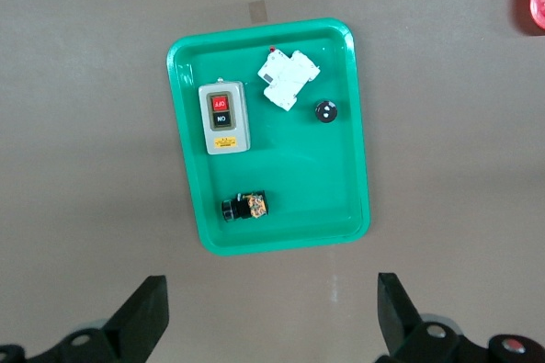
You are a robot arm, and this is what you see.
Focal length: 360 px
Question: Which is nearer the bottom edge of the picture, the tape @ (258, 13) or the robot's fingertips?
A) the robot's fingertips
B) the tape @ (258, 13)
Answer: A

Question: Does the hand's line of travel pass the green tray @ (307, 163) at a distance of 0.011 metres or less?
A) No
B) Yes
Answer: A

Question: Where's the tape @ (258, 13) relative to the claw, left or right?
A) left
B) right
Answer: A

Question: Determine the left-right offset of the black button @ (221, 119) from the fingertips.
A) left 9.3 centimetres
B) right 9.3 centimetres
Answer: A

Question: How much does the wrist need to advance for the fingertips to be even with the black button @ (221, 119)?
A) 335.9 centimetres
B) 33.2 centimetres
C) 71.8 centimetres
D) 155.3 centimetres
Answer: B

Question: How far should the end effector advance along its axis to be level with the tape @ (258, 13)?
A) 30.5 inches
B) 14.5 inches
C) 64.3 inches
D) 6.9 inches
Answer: B

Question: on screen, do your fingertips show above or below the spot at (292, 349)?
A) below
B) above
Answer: B

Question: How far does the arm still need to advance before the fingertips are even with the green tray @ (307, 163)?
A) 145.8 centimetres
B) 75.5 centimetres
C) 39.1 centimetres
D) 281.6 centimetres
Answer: C

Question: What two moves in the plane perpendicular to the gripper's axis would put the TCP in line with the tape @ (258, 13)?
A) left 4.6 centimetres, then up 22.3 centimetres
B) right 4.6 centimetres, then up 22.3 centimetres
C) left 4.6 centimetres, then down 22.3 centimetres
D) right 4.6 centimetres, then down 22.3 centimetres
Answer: A

